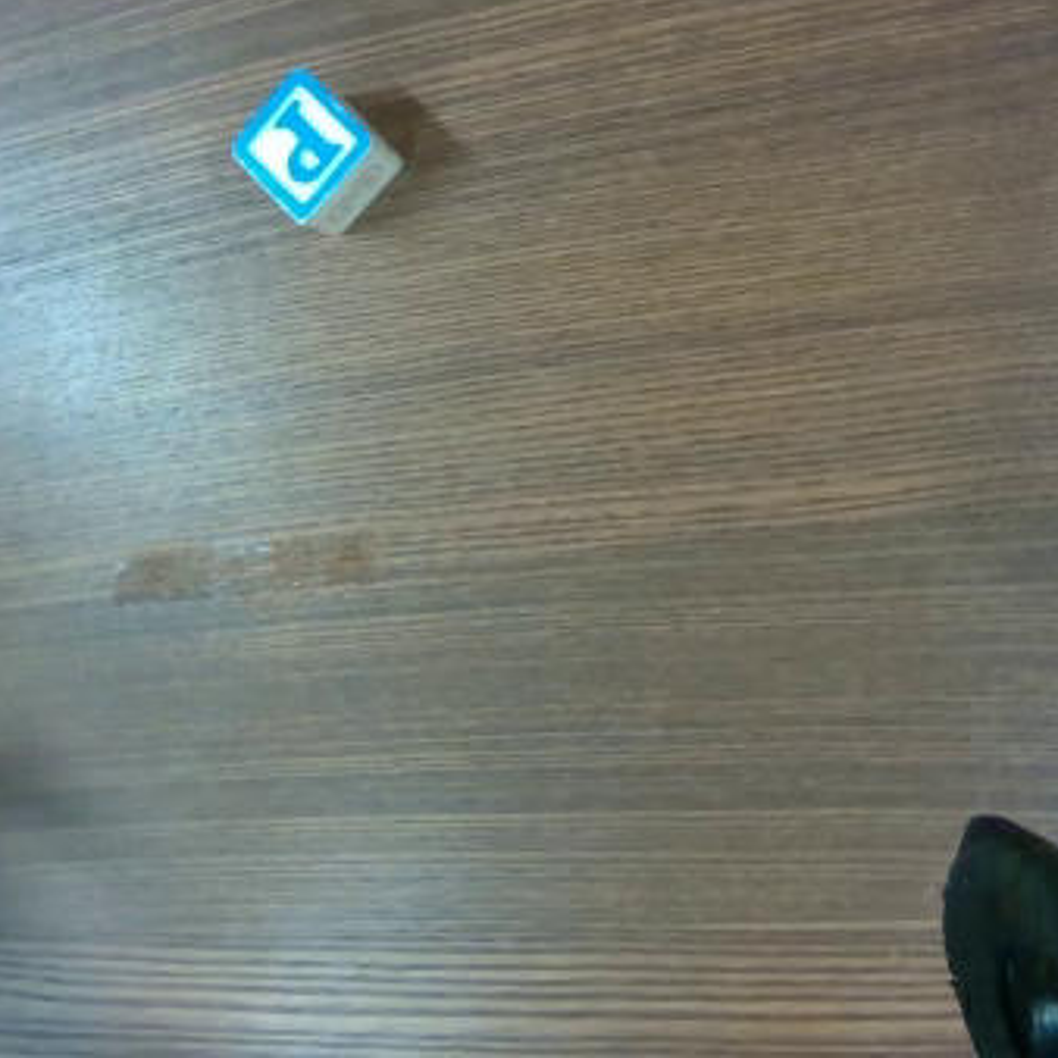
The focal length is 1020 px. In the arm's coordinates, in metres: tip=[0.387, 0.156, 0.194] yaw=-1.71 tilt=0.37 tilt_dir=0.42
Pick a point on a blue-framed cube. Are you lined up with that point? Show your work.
Blue-framed cube: at (314, 151)
Spot straight below the gripper: (606, 535)
Gap right in the picture ~ -0.076 m
Gap up in the picture ~ 0.103 m
Picture right, in the arm's axes = (cos(yaw), sin(yaw)) = (cos(-1.71), sin(-1.71)) = (-0.139, -0.990)
Picture up, in the arm's axes = (-sin(yaw), cos(yaw)) = (0.990, -0.139)
Move = gap right * picture right + gap up * picture up = -0.076 * (-0.139, -0.990) + 0.103 * (0.990, -0.139) = (0.113, 0.061) m
Target = tip + move = (0.387, 0.156) + (0.113, 0.061) = (0.500, 0.217) m
Length of the move = sqrt(0.113**2 + 0.061**2) = 0.128 m
Lined up (within 0.02 m)? 0.128 >= 0.02, so no
